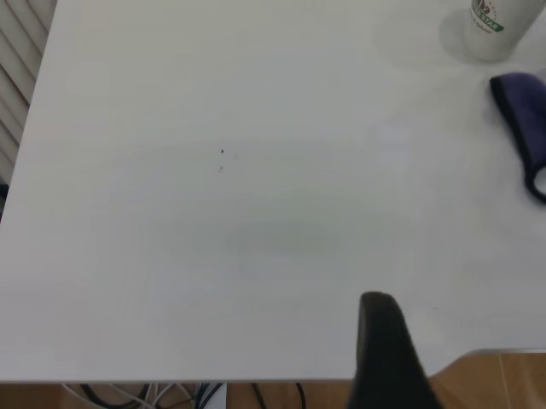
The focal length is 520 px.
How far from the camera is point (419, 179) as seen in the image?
54.5 centimetres

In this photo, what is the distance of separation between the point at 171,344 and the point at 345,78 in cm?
35.0

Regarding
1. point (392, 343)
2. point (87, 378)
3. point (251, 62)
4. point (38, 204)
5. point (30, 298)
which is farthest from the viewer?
point (251, 62)

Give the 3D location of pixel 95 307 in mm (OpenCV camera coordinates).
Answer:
(-175, 93, 504)

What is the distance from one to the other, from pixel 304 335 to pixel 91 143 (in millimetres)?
316

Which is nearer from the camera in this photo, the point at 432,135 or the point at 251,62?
the point at 432,135

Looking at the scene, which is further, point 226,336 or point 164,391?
point 164,391

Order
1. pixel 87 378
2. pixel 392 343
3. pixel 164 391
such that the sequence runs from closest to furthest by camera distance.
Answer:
pixel 392 343 → pixel 87 378 → pixel 164 391

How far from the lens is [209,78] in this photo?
2.020ft

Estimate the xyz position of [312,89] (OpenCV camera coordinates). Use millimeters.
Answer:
(39, -139, 602)

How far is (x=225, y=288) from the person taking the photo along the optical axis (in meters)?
0.506

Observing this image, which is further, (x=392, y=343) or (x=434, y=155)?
(x=434, y=155)

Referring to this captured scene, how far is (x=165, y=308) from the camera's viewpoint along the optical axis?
1.642 feet

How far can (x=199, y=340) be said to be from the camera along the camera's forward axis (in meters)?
0.486

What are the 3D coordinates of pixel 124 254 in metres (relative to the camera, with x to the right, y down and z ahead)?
(-0.154, 0.044, 0.526)

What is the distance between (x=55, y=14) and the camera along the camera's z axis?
0.671m

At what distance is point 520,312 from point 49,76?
57.3cm

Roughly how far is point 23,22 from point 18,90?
96 mm

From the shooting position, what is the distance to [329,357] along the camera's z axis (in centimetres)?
47.3

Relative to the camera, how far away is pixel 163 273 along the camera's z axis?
0.515m

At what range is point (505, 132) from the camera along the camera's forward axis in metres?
0.564

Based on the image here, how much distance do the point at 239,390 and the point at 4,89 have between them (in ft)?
2.849

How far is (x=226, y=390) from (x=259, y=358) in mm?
854
